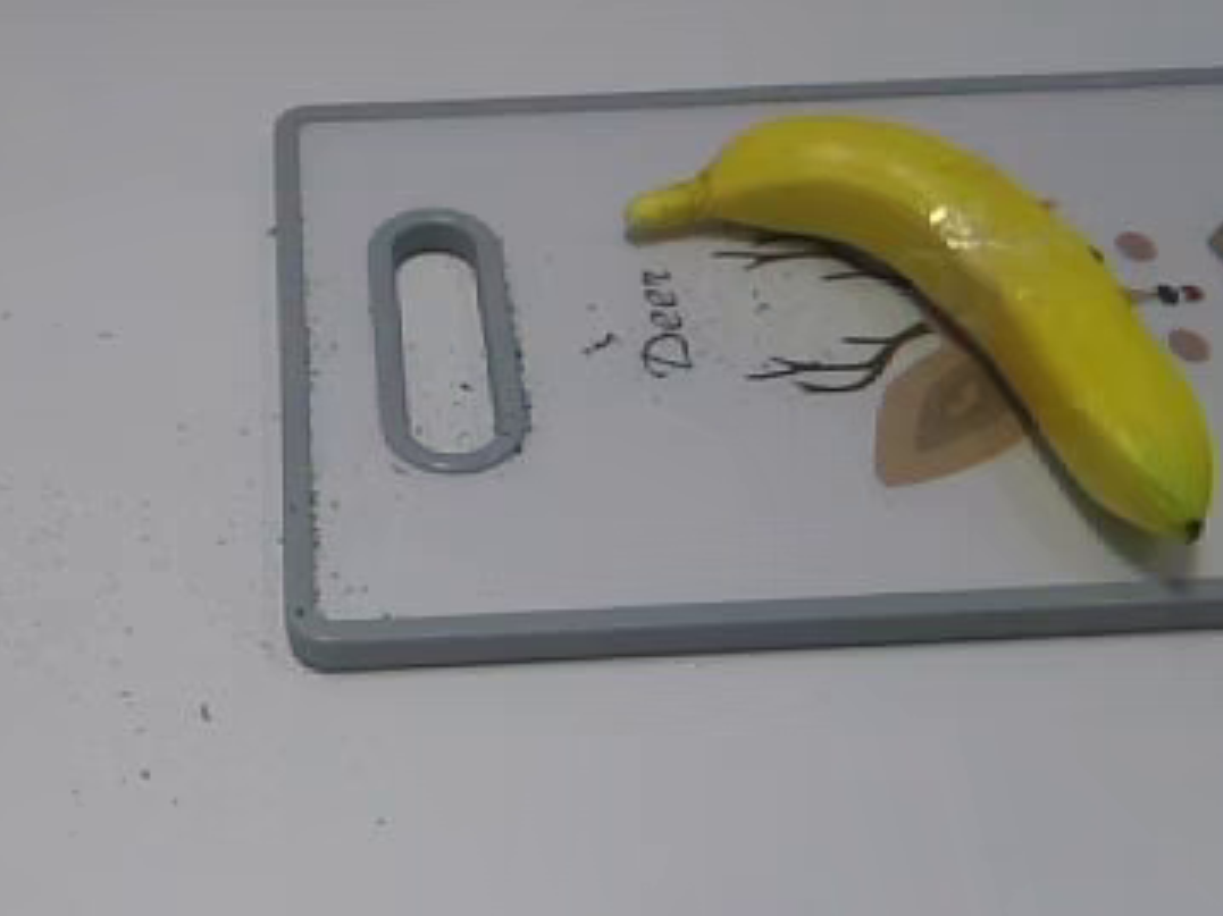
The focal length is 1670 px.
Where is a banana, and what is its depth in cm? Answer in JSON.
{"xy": [996, 263], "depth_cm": 44.5}
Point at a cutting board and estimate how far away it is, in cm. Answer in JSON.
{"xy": [693, 444], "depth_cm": 45.1}
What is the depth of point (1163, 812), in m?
0.379
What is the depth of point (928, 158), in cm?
47.0
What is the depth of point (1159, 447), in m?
0.405
